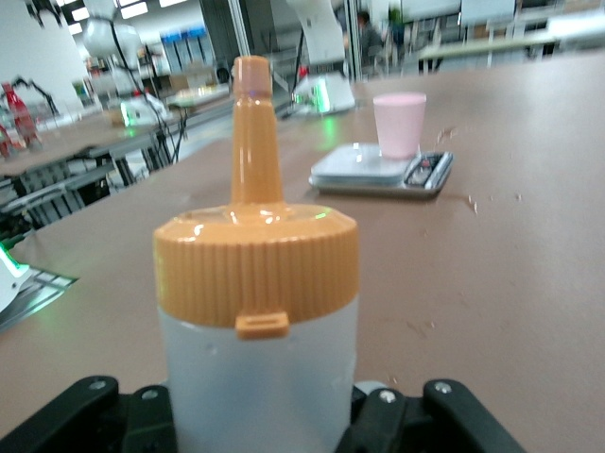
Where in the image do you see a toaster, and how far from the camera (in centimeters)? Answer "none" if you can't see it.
none
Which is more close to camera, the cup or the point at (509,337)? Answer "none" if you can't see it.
The point at (509,337).
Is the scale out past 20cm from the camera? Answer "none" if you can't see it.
Yep.
